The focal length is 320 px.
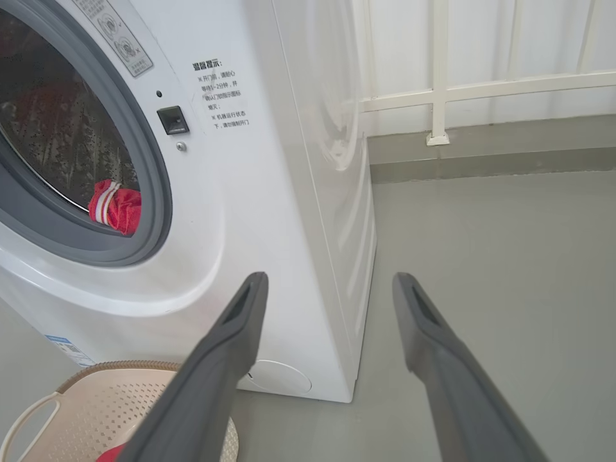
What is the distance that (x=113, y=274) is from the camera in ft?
1.423

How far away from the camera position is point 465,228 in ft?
2.397

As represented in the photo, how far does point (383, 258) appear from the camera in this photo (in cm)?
71.6

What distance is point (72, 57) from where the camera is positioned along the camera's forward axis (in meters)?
0.249

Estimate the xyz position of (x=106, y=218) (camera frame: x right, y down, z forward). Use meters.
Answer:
(-0.283, -0.017, 0.451)

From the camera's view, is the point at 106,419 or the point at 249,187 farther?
the point at 106,419

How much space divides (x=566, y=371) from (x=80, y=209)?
2.485 ft

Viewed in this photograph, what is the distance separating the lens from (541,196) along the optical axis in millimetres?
756

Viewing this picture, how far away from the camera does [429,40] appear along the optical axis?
2.664ft

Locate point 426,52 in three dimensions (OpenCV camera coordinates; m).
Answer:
(0.320, -0.482, 0.830)

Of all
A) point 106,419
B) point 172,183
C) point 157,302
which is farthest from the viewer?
point 106,419

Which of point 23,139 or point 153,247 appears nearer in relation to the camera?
point 153,247

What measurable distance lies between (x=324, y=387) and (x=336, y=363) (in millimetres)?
77

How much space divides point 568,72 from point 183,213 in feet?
3.344

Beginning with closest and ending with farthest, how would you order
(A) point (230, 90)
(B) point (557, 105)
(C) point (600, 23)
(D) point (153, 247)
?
(A) point (230, 90), (D) point (153, 247), (C) point (600, 23), (B) point (557, 105)

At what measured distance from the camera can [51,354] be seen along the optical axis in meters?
0.711

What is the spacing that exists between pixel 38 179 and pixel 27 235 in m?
0.090

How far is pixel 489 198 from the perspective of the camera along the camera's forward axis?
0.797 m

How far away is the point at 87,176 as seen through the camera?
54.5 centimetres

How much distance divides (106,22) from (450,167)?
0.849 meters

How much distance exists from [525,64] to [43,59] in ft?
3.462

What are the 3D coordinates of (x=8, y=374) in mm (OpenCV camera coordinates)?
(-657, 315, 687)

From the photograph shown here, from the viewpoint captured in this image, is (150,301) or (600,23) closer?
(150,301)
